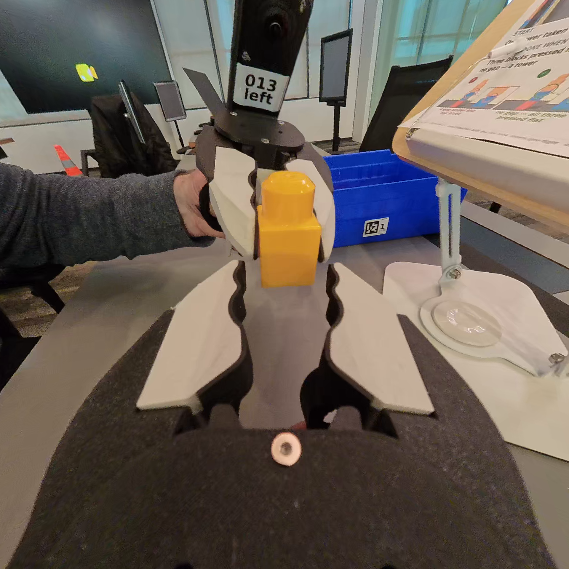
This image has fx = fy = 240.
Give me the direct distance from the surface at (476,264) to the printed sheet at pixel (492,92). (Unit: mm) No need to be exact. Leave out the unit.
Answer:
231
Distance, the surface at (88,53) to the surface at (164,291)? (Unit: mm) No need to be exact. Leave out the unit.
Answer:
3853
I'd like the distance from the camera to the surface at (354,267). (Unit: mm) No need to be exact. Leave out the unit.
Answer:
365
What's the as-the-crow-flies distance from the blue bin at pixel (385,191) to the surface at (350,134)? (Unit: mm) No need to be exact. Leave out the unit.
Answer:
5545
